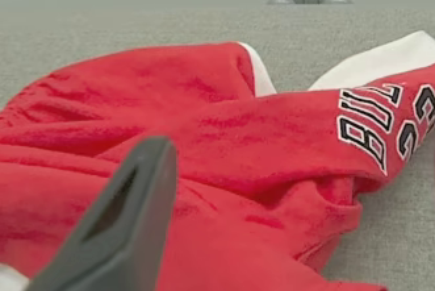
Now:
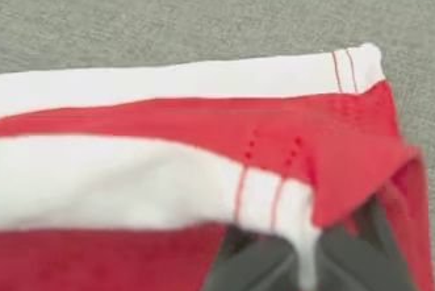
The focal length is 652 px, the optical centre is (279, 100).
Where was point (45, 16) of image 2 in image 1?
[142, 24]
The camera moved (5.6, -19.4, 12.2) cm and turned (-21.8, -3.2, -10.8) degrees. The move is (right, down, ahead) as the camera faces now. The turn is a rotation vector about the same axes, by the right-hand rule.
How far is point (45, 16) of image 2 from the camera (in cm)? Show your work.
In image 1: (142, 24)
Lens distortion: small
Corrected for the turn = (142, 24) rotated by (21.8, 3.2, 10.8) degrees = (208, -275)
Shift in y = -275 - 16 = -291 px
Pixels from centre = -275 - 100 = -375 px
Depth = (focal length * move down - pixels from centre * move ahead) / shift = (652 * (-19.4) - (-375) * 12.2) / (-291) = (-12648.8 - (-4575)) / (-291) = -8073.8 / (-291) = 27.7 cm
